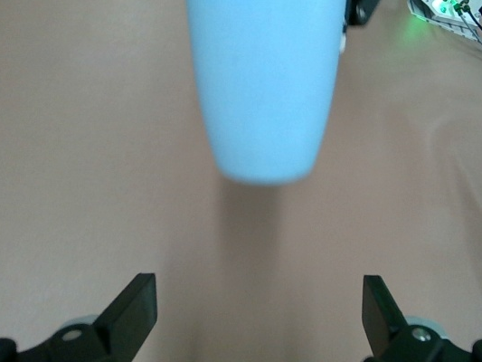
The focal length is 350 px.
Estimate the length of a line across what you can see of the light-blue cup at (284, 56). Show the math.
True size ≈ 8.5 cm
Opposite edges: (193, 56), (338, 56)
Size in the image = 338 - 193 = 145 px
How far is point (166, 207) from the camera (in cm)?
42.1
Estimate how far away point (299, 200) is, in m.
0.493
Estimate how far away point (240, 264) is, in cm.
42.2
